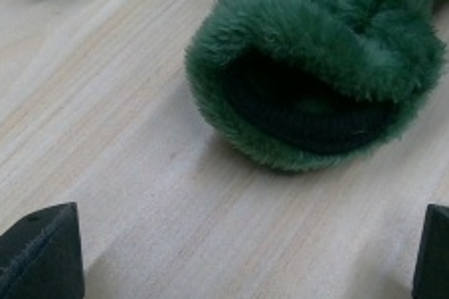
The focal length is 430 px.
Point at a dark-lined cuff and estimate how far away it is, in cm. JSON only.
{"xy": [317, 74], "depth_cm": 9.6}
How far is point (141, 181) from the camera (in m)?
0.12
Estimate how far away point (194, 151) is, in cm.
12.2
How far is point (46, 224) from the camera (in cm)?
7.6
